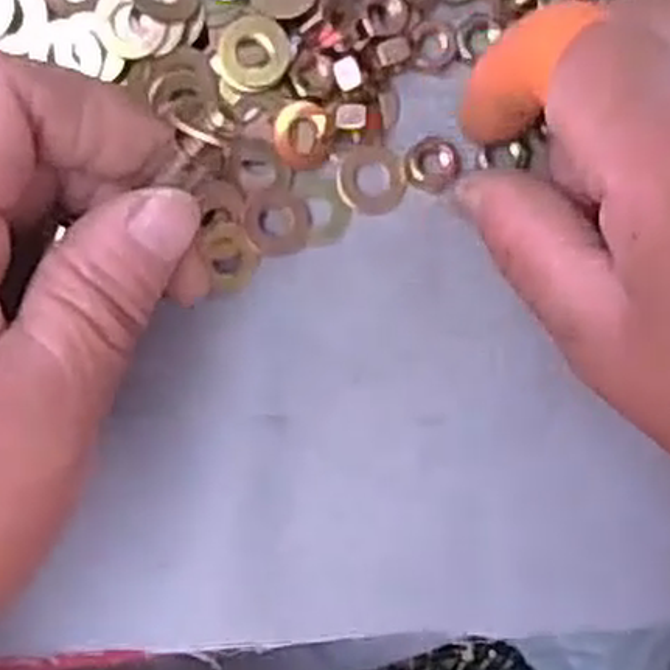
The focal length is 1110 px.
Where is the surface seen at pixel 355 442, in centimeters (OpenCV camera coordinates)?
(0.5, 2.6, 26.6)

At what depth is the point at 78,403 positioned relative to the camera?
0.202 m

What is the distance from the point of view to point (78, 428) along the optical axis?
0.203m

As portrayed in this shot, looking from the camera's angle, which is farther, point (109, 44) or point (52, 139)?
point (109, 44)

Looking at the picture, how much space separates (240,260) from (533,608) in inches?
4.59

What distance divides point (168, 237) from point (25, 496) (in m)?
0.058

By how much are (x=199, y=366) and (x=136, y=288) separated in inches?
2.02

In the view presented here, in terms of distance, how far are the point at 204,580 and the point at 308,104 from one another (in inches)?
4.59

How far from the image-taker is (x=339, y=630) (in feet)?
0.879

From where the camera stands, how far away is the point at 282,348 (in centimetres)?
26.7

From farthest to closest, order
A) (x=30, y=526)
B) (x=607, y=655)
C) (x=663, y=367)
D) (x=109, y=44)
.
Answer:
1. (x=607, y=655)
2. (x=109, y=44)
3. (x=663, y=367)
4. (x=30, y=526)

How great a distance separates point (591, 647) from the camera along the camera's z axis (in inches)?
20.79

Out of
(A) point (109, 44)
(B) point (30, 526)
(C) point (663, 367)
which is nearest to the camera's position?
(B) point (30, 526)

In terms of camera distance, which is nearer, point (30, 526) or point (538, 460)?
point (30, 526)

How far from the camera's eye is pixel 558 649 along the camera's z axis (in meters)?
0.536

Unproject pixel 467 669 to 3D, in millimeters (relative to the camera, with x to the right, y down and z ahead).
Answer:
(89, 225, 735)

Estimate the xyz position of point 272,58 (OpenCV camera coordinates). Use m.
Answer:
(-0.015, -0.065, 0.266)

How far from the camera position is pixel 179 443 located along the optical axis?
261mm

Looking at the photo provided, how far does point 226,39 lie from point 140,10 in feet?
0.067

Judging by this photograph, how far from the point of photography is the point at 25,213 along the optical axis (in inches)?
8.86

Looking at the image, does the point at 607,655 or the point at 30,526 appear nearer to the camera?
the point at 30,526

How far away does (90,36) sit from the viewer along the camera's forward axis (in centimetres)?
25.8
